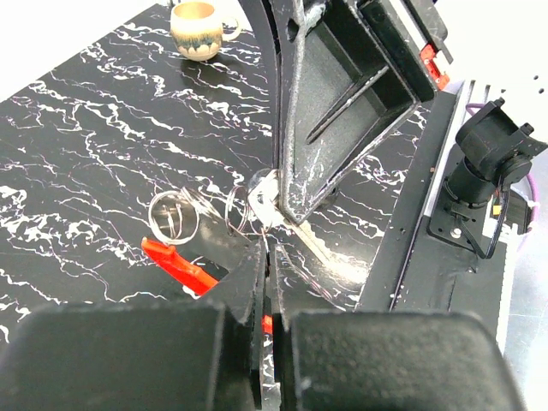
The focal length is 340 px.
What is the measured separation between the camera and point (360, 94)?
15.0 centimetres

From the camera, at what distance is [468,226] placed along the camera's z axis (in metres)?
0.471

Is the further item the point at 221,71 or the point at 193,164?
the point at 221,71

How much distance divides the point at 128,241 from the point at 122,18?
59.9cm

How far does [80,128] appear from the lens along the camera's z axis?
0.570 meters

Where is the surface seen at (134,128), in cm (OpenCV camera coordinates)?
(-24.2, -13.7, 57.3)

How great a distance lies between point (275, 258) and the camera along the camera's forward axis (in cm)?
12.8

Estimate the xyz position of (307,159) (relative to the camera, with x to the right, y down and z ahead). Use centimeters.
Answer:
(1.5, -2.2, 15.0)

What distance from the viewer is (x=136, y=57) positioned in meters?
0.692

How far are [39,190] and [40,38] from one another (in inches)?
13.23

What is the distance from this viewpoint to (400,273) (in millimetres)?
448

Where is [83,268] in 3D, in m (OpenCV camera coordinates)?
(-0.248, 0.077, 0.428)

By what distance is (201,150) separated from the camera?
0.549 meters

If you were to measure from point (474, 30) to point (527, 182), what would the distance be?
296 millimetres

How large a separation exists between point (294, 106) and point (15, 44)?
70.0 centimetres

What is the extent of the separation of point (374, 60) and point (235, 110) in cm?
48.7

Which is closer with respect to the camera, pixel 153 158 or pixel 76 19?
pixel 153 158

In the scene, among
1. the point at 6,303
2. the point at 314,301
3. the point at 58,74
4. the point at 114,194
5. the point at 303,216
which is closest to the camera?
the point at 314,301

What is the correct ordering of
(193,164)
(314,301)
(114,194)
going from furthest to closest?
(193,164), (114,194), (314,301)

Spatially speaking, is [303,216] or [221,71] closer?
[303,216]

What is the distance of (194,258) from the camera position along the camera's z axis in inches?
17.44

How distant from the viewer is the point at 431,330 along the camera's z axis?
3.3cm

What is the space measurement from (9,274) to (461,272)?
58.3cm
